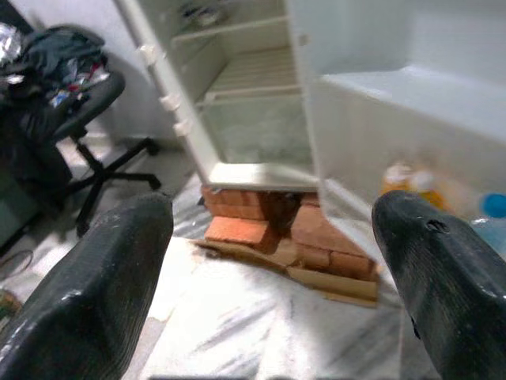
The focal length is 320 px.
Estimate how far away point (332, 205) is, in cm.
68.5
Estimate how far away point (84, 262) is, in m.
0.062
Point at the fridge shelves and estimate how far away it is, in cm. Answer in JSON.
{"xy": [254, 75], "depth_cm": 86.6}
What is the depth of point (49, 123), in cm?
106.1
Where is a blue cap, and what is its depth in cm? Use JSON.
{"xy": [493, 205], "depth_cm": 35.5}
